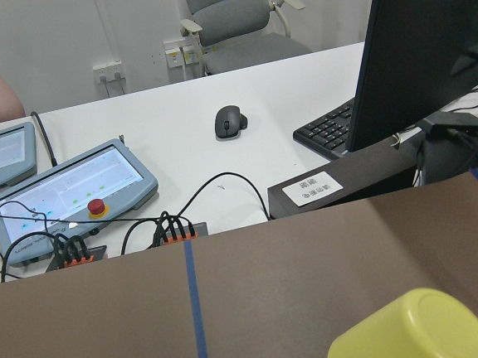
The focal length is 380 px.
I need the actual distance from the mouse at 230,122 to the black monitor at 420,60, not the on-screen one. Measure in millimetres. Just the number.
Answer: 428
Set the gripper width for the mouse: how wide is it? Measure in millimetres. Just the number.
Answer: 77
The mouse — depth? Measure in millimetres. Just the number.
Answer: 853
